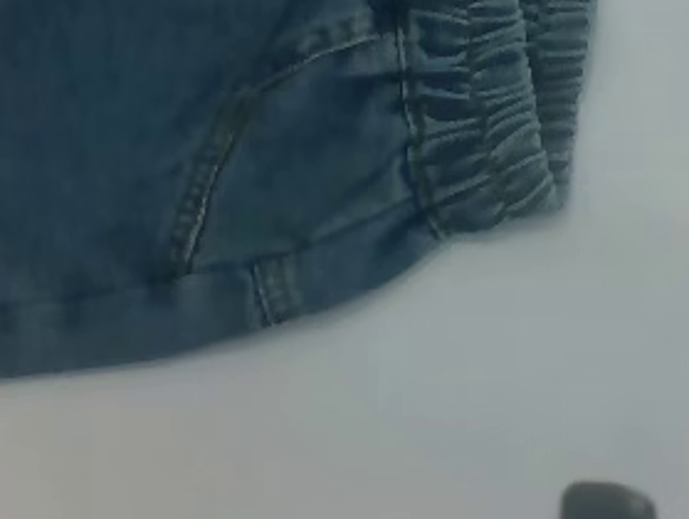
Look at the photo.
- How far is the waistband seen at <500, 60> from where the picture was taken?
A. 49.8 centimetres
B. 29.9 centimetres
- A. 49.8 centimetres
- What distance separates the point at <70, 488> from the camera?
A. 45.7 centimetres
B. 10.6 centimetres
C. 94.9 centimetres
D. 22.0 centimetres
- A. 45.7 centimetres
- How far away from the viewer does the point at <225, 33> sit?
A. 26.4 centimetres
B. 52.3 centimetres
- B. 52.3 centimetres
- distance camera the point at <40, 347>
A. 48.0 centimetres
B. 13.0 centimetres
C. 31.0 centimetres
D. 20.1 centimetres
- A. 48.0 centimetres
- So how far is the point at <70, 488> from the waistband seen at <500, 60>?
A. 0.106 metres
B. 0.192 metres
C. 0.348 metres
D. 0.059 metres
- B. 0.192 metres
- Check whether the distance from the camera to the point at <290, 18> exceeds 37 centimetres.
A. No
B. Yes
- B. Yes
